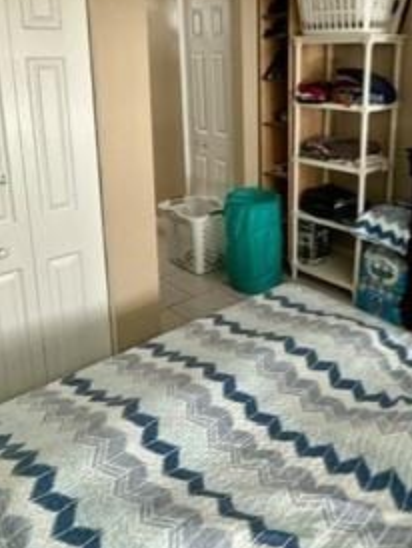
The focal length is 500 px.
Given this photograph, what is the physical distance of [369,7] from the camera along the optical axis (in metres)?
2.35

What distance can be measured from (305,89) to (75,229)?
1.73m

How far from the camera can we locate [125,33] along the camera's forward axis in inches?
73.7

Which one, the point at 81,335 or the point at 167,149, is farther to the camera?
the point at 167,149

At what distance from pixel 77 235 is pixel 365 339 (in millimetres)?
1163

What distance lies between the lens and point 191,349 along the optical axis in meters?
1.65

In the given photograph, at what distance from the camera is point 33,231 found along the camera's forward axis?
1.95 meters

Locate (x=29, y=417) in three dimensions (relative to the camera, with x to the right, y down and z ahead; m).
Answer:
(-0.45, 0.34, 1.46)

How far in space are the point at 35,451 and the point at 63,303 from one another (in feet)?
2.83

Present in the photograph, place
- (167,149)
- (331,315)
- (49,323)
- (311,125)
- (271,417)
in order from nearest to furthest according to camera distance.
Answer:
(271,417), (331,315), (49,323), (311,125), (167,149)

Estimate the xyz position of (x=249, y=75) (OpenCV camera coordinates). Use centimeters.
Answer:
(30, -136, 317)

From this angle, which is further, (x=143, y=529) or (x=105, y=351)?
(x=105, y=351)

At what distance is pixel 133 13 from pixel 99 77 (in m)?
0.30

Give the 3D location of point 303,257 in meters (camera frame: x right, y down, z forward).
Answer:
(0.68, -0.15, 3.42)

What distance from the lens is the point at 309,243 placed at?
3.37 meters

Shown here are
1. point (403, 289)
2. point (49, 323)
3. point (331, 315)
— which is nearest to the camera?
point (331, 315)

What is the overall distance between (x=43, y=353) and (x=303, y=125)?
210 centimetres

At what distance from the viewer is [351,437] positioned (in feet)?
4.18

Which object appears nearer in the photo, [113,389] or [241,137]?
[113,389]

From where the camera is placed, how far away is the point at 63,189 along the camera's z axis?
196 cm

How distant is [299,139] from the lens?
10.3ft

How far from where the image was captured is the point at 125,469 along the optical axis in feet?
4.12

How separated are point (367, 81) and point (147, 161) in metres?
1.30
